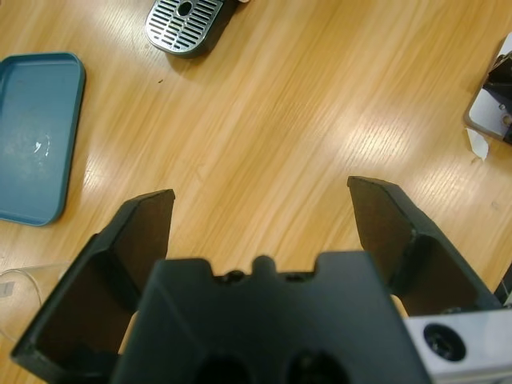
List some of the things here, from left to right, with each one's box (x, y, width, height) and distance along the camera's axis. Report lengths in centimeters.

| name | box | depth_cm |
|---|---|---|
| blue plastic tray | [0, 53, 85, 173] | 32.9 |
| white metal plate | [405, 310, 107, 74] | 4.5 |
| white paper scrap | [466, 128, 23, 33] | 23.6 |
| white metal plate | [466, 34, 46, 105] | 23.0 |

